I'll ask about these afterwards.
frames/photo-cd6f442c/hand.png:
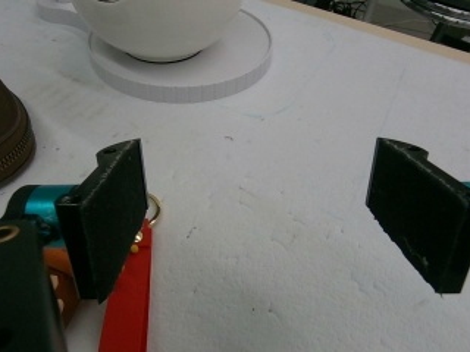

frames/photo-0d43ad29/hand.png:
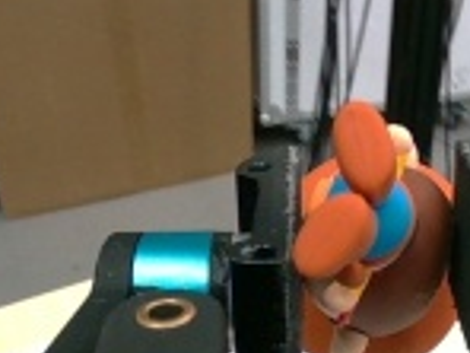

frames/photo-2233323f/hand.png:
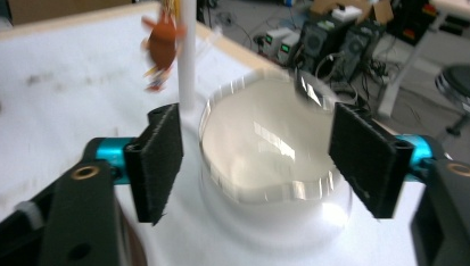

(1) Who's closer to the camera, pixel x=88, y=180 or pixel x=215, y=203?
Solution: pixel x=88, y=180
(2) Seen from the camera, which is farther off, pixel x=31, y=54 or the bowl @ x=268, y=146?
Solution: pixel x=31, y=54
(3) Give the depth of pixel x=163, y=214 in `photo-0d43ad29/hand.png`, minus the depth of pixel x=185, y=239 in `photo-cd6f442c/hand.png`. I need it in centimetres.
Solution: 185.5
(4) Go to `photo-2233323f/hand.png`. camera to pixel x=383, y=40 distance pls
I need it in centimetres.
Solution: 204.5
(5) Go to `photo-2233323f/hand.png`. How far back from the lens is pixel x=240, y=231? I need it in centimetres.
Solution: 21.7
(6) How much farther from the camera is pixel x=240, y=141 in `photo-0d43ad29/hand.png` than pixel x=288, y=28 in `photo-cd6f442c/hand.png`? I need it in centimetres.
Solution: 189.6
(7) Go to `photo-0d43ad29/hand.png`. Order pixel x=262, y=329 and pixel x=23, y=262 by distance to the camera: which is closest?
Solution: pixel x=262, y=329
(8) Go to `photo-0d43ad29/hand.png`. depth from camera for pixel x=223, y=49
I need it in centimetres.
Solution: 208.6
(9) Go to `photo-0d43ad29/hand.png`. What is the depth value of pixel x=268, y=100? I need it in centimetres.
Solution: 234.6
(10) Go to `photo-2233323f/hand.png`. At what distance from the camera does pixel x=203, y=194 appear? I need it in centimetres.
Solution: 24.7
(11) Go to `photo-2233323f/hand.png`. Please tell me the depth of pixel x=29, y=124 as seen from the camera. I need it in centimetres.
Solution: 29.5
